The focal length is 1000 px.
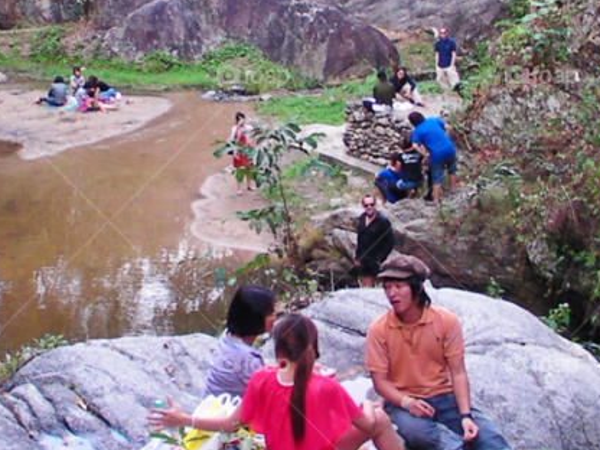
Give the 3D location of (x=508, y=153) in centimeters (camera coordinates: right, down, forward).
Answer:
(199, -69, 972)

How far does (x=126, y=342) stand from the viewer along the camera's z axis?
6.46m

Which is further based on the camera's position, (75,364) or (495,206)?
(495,206)

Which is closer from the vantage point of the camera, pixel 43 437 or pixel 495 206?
pixel 43 437

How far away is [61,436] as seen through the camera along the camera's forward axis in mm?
5198

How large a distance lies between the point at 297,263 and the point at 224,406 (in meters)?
5.65

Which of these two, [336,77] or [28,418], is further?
[336,77]

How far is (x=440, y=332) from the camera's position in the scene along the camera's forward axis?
434 cm

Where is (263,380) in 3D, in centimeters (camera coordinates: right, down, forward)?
(-14, 59, 386)

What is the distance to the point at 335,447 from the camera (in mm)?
3756

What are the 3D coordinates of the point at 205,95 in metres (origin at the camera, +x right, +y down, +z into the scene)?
(-1.72, -2.34, 17.92)

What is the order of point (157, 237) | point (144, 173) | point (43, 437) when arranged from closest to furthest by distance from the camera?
point (43, 437) < point (157, 237) < point (144, 173)

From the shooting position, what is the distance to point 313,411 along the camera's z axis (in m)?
3.72

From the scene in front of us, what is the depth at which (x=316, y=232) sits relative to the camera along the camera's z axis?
9955 millimetres

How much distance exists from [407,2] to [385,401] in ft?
55.4

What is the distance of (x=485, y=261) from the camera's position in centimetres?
915

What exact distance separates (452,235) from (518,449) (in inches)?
181

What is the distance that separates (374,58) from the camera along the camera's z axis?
1934cm

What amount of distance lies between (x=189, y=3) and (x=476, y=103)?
1096 cm

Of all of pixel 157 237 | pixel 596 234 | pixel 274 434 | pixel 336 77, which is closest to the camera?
pixel 274 434

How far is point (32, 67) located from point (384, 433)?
17947mm

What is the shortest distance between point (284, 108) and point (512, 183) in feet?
25.7

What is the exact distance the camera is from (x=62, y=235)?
11093mm
